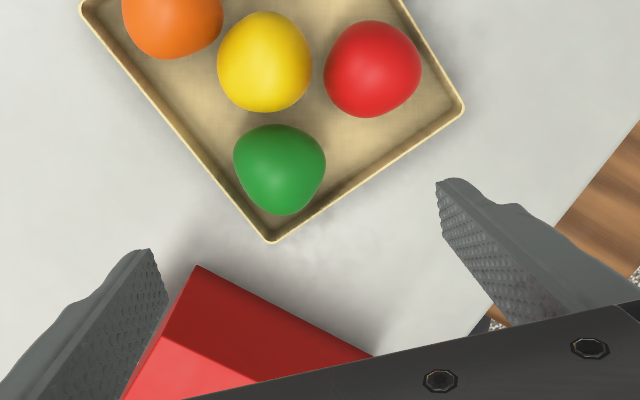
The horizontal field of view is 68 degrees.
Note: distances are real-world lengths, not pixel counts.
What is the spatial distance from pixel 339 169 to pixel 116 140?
21.3 centimetres

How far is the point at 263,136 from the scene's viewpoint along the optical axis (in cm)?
39.2

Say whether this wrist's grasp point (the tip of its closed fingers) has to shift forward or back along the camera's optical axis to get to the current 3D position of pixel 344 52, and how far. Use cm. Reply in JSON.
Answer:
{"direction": "forward", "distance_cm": 18.3}

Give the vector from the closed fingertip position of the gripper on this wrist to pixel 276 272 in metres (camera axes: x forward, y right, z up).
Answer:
(0.310, -0.037, -0.059)

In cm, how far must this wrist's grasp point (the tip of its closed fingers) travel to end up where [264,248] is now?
30.7

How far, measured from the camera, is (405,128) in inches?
17.78

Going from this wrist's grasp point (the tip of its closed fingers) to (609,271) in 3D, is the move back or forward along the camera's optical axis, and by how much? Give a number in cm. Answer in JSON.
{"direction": "back", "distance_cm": 8.6}

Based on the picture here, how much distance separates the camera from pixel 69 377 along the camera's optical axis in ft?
0.380

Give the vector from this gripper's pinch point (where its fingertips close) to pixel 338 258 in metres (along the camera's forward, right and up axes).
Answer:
(0.308, 0.027, -0.044)

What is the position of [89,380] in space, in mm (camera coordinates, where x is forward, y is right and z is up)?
(122, -59, -47)

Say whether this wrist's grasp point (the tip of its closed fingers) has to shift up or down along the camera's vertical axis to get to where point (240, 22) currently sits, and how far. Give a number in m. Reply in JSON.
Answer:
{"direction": "up", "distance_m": 0.154}

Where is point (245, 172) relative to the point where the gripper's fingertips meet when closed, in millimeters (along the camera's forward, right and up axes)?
(205, -53, 39)

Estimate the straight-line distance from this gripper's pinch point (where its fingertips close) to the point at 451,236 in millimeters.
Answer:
57

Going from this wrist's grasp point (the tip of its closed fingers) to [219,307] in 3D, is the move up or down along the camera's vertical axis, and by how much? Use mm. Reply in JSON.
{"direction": "down", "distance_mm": 83}

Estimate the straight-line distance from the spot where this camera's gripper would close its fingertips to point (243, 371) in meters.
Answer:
0.237

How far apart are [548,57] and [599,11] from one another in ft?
0.188

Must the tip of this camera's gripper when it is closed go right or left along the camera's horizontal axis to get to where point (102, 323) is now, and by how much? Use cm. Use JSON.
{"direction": "left", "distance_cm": 5.4}

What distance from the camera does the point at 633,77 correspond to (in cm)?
44.8

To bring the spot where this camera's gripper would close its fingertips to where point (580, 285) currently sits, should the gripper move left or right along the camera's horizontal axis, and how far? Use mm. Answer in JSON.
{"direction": "right", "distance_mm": 61}

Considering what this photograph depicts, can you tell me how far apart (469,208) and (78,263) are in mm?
449
